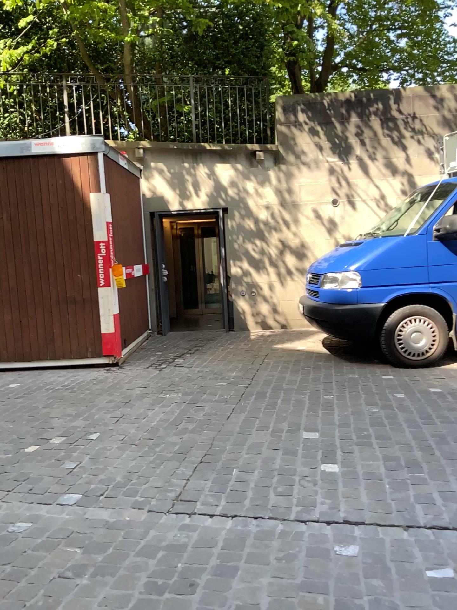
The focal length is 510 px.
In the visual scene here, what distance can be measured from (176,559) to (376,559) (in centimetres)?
76

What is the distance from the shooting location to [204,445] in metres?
3.16

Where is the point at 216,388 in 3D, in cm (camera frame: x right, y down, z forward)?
(-11, 75, 444)

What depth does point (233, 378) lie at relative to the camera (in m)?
4.72

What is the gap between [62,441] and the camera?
11.0 feet

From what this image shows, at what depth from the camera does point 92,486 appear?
8.80 ft

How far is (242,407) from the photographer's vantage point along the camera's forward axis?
3.89 metres

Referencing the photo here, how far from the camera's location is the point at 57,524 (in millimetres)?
2291

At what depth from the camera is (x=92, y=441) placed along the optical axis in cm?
333

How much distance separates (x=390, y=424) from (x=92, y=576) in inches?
86.1

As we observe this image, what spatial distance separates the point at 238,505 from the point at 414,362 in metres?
3.10

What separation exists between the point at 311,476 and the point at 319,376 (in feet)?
6.71

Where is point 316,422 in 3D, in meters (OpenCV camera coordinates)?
(0.60, 0.82, 3.48)

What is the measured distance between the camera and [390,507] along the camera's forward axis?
91.3 inches

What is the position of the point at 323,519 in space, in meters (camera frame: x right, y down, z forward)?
(0.42, 0.95, 2.23)

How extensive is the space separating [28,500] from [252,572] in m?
1.31

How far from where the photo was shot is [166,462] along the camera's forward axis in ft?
9.64
